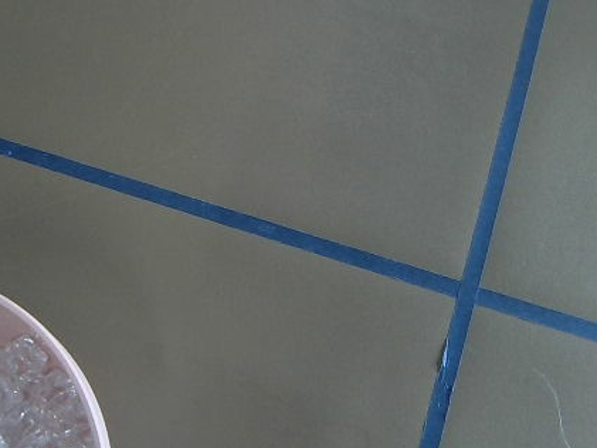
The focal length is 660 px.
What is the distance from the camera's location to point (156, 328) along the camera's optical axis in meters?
0.378

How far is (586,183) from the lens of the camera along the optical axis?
1.301ft

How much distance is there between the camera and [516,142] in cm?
40.1

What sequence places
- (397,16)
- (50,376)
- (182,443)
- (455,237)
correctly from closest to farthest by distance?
(50,376)
(182,443)
(455,237)
(397,16)

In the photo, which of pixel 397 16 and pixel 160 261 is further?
pixel 397 16

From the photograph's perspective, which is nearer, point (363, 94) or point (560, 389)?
point (560, 389)

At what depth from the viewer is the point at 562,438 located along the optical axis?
36.8 centimetres

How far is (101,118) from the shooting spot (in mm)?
404

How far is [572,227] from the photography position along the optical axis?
0.391m

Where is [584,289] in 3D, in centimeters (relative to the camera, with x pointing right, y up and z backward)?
(16.1, -3.7, -38.4)

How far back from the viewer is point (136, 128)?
0.402 meters

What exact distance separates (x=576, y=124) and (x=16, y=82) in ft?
1.151

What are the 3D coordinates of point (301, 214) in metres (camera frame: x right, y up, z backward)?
(0.002, 0.006, -0.392)

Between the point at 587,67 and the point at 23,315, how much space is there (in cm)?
35.3

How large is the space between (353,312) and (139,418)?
0.438 ft

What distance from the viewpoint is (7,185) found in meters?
0.394

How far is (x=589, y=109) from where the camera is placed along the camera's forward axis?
406 millimetres

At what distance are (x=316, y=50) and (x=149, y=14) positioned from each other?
113 mm

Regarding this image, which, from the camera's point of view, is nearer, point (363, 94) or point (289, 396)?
point (289, 396)

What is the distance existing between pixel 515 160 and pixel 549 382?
12.7cm

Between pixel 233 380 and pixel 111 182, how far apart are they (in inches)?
5.47

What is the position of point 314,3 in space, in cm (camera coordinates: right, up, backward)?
(1.0, 14.4, -42.0)

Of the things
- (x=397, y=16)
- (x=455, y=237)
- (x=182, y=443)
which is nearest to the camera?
(x=182, y=443)
